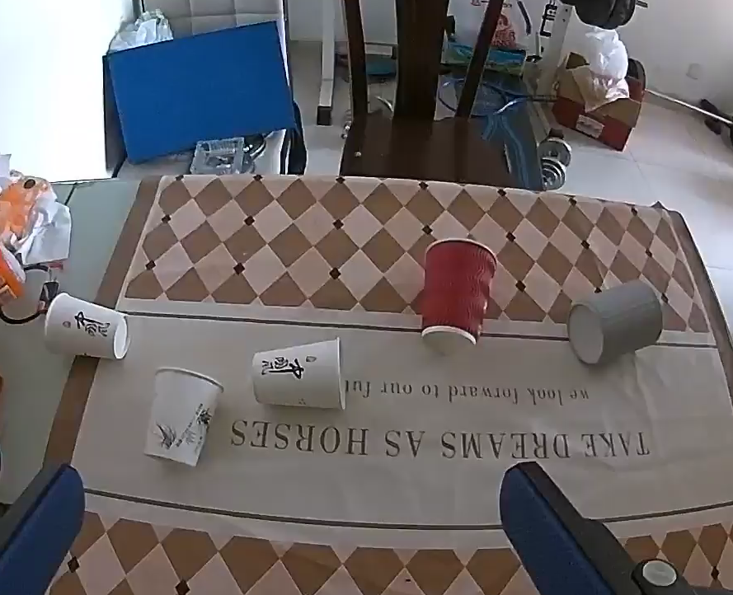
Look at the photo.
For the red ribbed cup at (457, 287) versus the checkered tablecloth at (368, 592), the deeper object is the red ribbed cup.
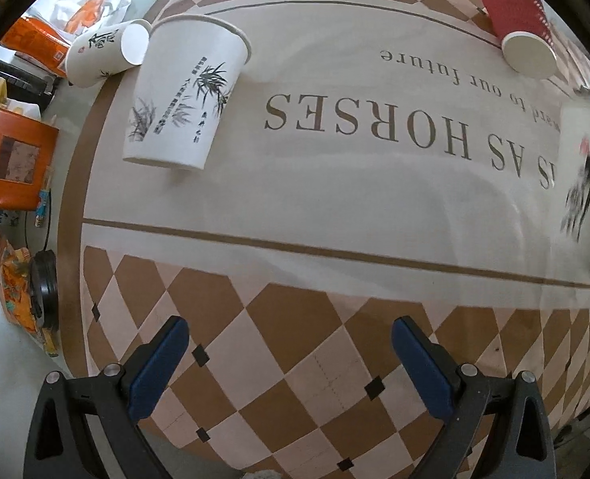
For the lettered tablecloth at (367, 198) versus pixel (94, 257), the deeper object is pixel (94, 257).
